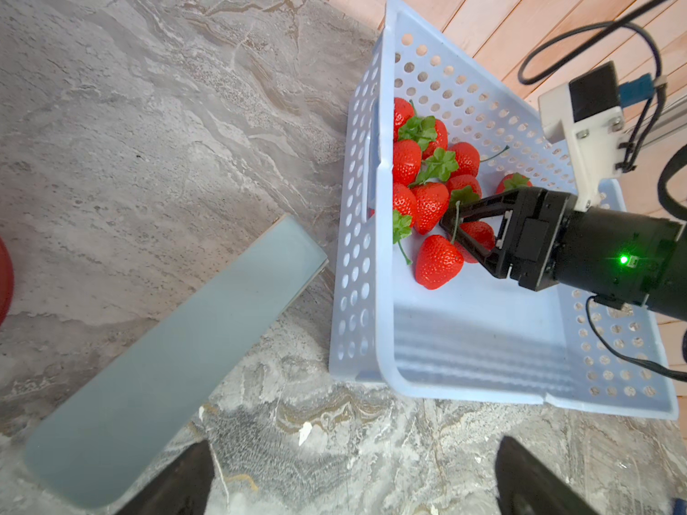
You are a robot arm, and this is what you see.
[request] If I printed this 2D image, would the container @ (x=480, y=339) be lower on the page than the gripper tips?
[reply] no
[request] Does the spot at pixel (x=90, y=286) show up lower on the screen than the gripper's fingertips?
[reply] no
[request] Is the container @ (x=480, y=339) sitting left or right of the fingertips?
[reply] right
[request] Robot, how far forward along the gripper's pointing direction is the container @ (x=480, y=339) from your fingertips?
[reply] 171 millimetres
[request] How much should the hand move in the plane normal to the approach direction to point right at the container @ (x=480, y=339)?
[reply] right 120 millimetres, then down 90 millimetres
